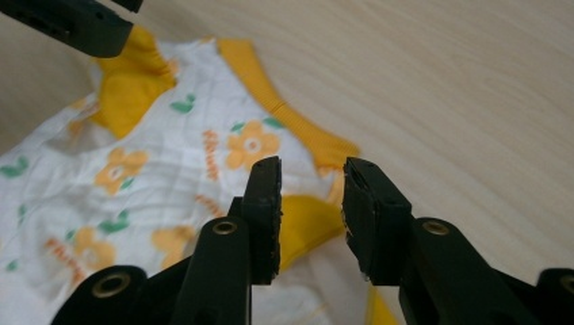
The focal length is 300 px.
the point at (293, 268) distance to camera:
14.4 cm
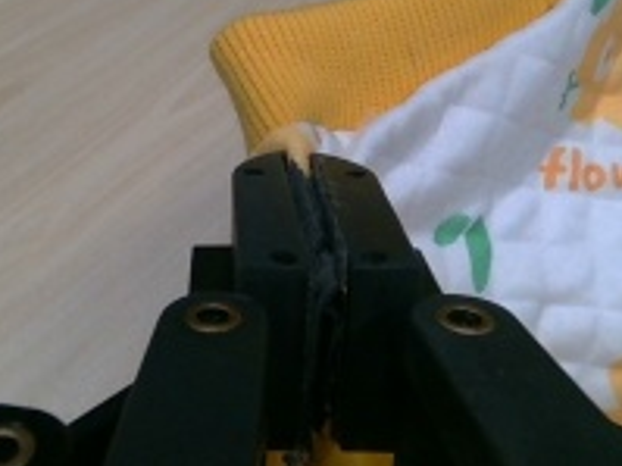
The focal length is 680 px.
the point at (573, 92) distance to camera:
12.9 cm
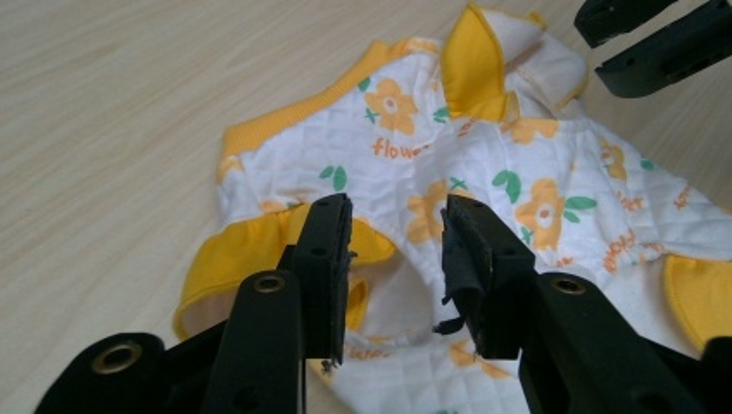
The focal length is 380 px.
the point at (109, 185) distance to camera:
17.4 cm
